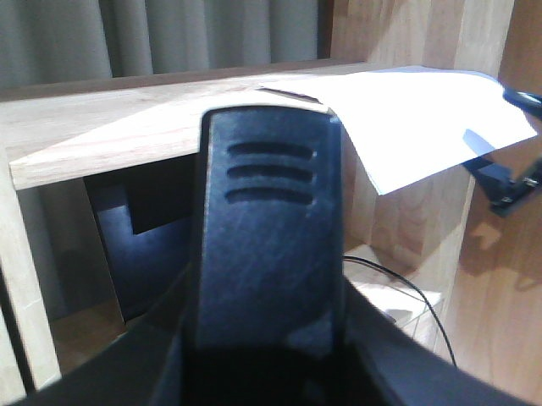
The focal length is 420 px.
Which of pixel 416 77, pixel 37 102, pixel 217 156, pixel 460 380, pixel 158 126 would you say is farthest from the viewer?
pixel 416 77

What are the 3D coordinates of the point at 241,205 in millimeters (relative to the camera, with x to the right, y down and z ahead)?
(-4, 4, 88)

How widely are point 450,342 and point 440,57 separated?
47.7cm

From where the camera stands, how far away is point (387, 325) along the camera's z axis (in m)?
0.081

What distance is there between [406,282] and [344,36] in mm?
428

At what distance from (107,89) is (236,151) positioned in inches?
16.57

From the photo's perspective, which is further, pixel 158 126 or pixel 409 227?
pixel 409 227

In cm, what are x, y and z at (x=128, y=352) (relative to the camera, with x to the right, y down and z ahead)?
(-2.2, 2.8, 7.0)

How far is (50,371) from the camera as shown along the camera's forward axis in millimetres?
295

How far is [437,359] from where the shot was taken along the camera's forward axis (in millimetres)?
68

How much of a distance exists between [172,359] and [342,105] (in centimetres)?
35.5

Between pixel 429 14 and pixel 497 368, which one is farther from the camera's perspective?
pixel 497 368

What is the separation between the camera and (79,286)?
662 millimetres

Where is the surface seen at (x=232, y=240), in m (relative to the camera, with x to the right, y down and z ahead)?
(-0.006, 0.012, 0.085)

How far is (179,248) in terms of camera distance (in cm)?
62.2

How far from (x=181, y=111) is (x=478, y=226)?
491 mm

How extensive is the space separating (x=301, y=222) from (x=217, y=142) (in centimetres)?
2.5

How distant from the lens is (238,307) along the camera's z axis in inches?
3.22

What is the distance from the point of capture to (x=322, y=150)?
0.093 m

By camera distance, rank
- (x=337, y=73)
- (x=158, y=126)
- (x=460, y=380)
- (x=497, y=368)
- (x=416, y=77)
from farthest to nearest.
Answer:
(x=497, y=368), (x=337, y=73), (x=416, y=77), (x=158, y=126), (x=460, y=380)

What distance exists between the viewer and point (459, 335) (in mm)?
712

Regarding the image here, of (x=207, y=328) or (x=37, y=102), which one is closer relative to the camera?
(x=207, y=328)

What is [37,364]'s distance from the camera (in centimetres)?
28.7
